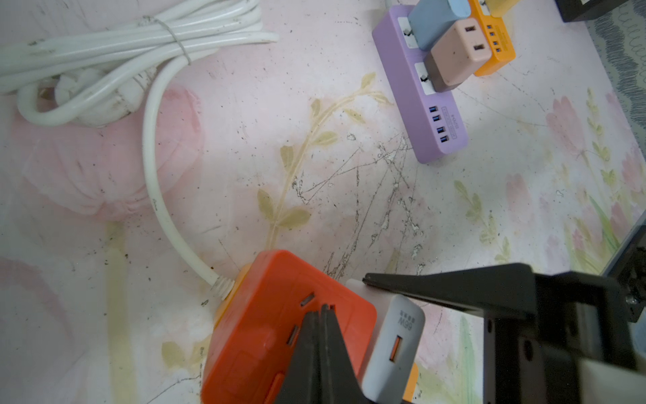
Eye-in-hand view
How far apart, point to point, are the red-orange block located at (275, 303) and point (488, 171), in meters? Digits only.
0.321
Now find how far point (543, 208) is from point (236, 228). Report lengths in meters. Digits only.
0.415
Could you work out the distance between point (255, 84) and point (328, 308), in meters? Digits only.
0.185
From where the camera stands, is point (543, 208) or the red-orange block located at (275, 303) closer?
red-orange block located at (275, 303)
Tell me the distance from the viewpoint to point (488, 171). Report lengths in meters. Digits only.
0.295
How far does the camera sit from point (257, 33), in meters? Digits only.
0.200
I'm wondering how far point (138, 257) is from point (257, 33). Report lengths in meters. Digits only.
0.193
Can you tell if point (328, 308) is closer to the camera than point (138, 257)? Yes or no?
yes
